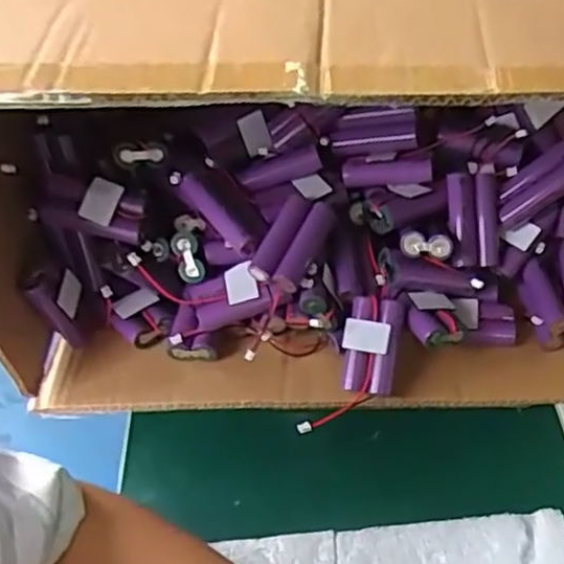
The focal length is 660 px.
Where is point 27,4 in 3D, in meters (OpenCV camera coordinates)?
(-0.123, -0.134, 0.404)

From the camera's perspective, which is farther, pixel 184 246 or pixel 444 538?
pixel 184 246

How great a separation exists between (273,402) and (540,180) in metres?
0.246

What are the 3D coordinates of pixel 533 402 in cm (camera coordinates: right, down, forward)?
(17.7, 8.4, 43.8)

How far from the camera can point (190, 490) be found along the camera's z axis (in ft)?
1.422

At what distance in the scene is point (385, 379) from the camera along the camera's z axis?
0.445m

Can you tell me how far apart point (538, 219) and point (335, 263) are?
0.154 m

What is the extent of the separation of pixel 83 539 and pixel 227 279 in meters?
0.207

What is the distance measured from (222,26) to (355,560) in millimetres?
289

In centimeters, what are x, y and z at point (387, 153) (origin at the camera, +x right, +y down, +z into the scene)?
(8.1, -9.1, 51.0)

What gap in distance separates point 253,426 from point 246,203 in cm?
15.9

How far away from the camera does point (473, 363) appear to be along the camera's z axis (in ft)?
1.535

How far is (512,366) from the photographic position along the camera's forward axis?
0.461 metres

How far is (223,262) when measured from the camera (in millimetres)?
504

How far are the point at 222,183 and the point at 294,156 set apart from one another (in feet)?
0.186

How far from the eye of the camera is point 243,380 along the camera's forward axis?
0.479 m

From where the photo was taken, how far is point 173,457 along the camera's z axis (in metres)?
0.456

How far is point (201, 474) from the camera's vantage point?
0.442 metres

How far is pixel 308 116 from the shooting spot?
0.499 meters

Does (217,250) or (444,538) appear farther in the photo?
(217,250)
